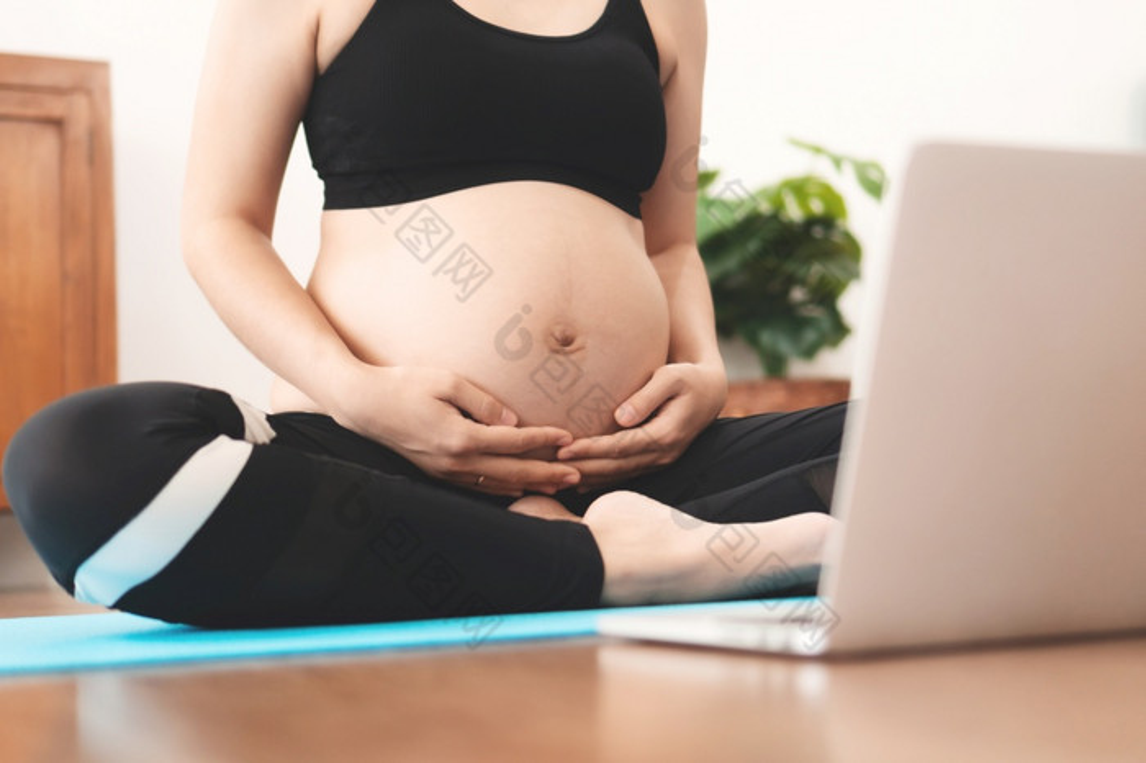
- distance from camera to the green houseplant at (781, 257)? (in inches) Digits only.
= 102.8
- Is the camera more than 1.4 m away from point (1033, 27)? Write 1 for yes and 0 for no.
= 1
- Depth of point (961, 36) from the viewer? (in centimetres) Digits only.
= 278.0
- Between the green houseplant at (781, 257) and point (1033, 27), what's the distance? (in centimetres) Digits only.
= 54.3
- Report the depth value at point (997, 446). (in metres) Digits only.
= 0.761
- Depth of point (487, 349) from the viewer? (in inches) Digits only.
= 43.8
